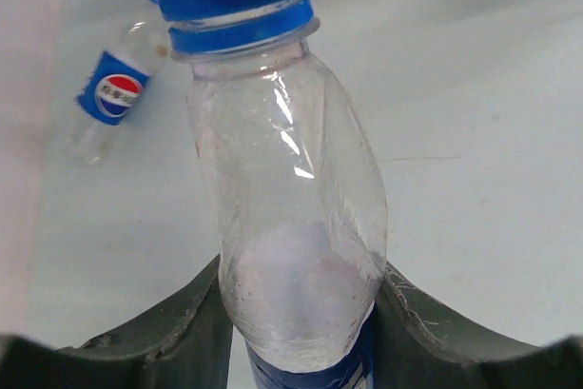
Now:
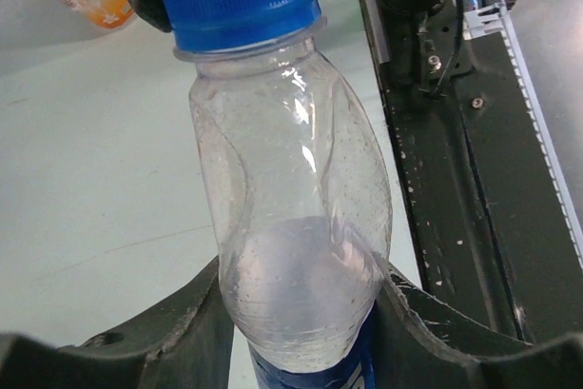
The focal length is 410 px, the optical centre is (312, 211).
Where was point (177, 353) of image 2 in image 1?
on the gripper
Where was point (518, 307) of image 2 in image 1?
out of view
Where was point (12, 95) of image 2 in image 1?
hidden
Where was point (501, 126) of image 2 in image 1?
out of view
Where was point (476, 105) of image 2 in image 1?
out of view
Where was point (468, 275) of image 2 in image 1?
out of view
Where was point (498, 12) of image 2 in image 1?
out of view
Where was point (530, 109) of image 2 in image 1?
out of view
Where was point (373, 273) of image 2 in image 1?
on the gripper
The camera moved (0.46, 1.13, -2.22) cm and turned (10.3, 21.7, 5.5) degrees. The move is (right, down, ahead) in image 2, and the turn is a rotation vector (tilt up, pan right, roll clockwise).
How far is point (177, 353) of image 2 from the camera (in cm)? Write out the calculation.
Same point in image 1: it moves with the camera, so can't triangulate
Depth by eye ≈ 6.9 cm
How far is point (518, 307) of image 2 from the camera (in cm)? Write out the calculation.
Same point in image 1: out of view, so can't triangulate
Depth by eye ≈ 32.0 cm
